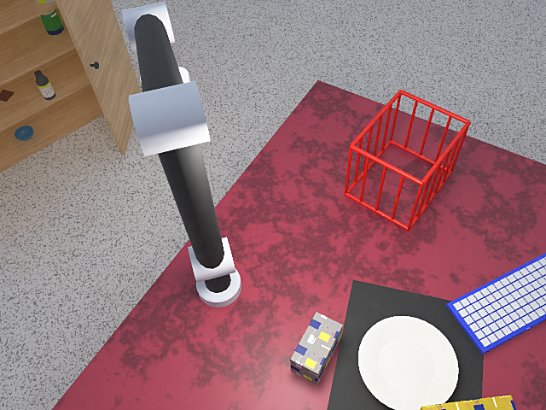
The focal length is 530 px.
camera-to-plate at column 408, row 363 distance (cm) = 113.8
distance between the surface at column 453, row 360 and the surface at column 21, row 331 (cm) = 153.6
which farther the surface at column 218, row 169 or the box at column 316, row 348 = surface at column 218, row 169
